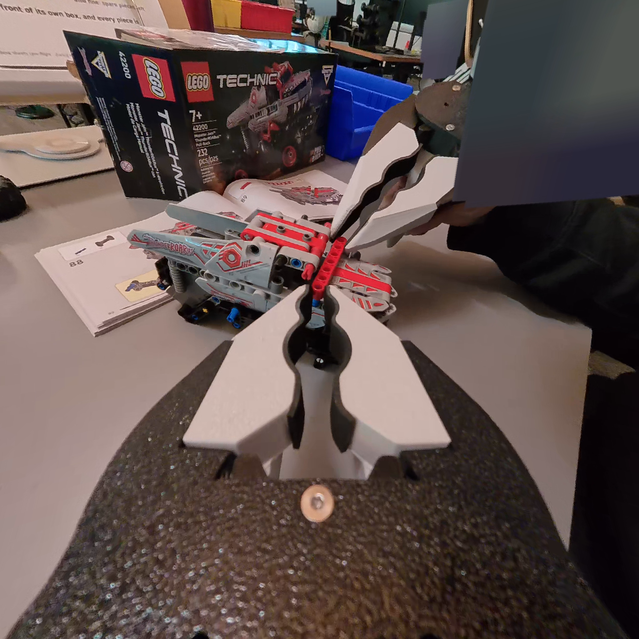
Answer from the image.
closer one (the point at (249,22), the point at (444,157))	the point at (444,157)
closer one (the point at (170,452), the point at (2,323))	the point at (170,452)
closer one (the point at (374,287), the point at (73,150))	the point at (374,287)
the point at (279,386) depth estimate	79 mm
